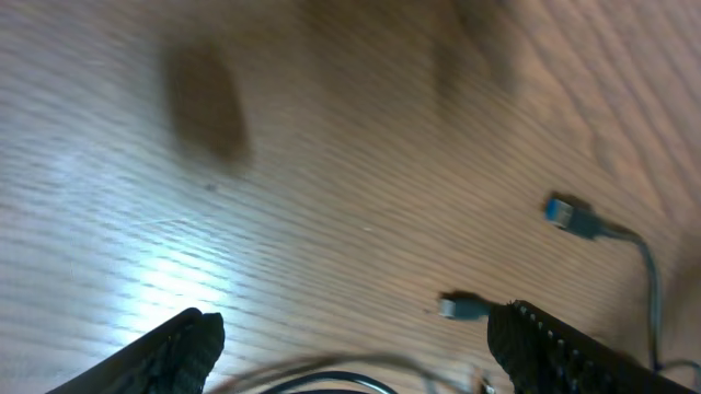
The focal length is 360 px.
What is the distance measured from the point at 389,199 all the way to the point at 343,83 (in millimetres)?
54

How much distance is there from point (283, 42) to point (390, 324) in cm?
14.4

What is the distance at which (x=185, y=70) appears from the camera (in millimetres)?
116

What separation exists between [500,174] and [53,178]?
0.181 meters

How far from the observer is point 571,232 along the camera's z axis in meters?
0.208

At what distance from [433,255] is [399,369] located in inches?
2.91

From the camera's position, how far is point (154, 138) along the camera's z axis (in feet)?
0.392

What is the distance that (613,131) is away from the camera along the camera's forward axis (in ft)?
0.628

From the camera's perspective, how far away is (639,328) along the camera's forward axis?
0.279 metres

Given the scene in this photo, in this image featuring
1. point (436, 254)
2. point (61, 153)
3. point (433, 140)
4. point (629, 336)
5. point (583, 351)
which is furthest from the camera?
point (629, 336)

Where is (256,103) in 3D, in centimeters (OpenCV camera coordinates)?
(-3.4, -3.4, 12.7)

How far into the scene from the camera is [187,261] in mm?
139

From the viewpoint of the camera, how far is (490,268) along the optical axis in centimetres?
19.7

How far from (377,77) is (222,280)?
0.103m

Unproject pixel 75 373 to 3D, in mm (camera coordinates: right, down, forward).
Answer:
(-111, 70, 140)

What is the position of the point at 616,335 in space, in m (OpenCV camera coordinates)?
(0.202, 0.106, 0.271)

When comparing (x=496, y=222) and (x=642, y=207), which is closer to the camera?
(x=496, y=222)

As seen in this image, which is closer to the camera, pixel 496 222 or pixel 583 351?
pixel 583 351

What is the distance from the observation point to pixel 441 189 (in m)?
0.167

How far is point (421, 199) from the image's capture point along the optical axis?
165 mm

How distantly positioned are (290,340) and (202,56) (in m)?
0.128

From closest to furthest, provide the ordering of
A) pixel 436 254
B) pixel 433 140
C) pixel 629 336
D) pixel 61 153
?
pixel 61 153
pixel 433 140
pixel 436 254
pixel 629 336

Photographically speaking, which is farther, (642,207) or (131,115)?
(642,207)
